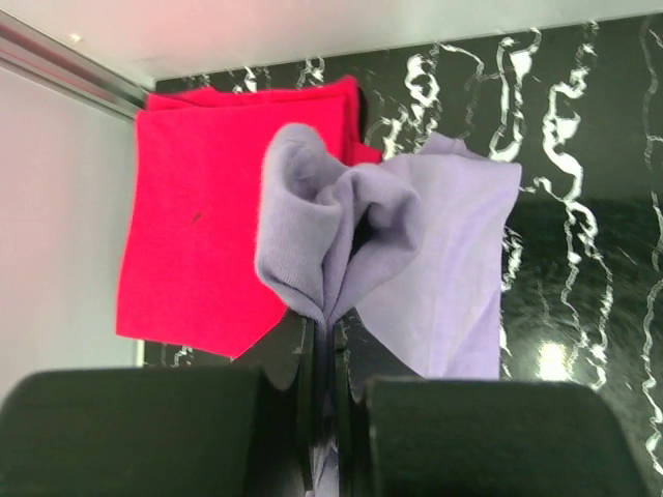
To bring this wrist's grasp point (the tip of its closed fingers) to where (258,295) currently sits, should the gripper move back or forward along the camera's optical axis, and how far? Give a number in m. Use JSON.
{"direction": "forward", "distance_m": 0.198}

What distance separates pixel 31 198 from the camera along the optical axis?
0.344 meters

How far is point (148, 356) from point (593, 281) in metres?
0.404

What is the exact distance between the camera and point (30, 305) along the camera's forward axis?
345 millimetres

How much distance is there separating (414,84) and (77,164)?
32.1cm

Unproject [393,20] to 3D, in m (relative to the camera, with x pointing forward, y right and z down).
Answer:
(0.307, 0.046, -0.178)

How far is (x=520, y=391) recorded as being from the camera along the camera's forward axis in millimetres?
33

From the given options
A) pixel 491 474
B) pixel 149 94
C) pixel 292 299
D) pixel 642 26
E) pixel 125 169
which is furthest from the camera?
pixel 125 169

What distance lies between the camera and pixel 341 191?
0.402 ft

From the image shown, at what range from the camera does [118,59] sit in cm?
37.1

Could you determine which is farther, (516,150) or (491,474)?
(516,150)

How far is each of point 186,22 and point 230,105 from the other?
80 mm

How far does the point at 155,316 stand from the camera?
375 mm

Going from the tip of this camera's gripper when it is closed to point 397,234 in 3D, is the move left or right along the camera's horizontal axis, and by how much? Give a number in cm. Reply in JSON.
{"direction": "right", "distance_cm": 2.4}

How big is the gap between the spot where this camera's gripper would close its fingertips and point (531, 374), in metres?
0.224

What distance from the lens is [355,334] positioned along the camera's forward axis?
10.2 cm

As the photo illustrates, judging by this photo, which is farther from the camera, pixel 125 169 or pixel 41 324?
pixel 125 169

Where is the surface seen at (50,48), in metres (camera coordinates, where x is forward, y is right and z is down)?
(0.335, -0.237, -0.172)

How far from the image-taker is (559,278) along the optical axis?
0.296 m

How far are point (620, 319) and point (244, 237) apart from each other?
0.972 feet

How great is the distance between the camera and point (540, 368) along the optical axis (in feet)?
0.975

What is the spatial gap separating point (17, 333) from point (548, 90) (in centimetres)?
47.0

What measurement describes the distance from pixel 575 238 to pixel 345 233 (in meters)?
0.245

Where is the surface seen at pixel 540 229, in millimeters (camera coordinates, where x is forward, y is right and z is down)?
(302, 156, -17)

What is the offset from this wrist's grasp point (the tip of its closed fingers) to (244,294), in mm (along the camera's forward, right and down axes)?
(203, -75, 18)

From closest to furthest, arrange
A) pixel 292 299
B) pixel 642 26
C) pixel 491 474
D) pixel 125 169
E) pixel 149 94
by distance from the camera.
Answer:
pixel 491 474 < pixel 292 299 < pixel 642 26 < pixel 149 94 < pixel 125 169

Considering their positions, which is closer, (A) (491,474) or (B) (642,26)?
(A) (491,474)
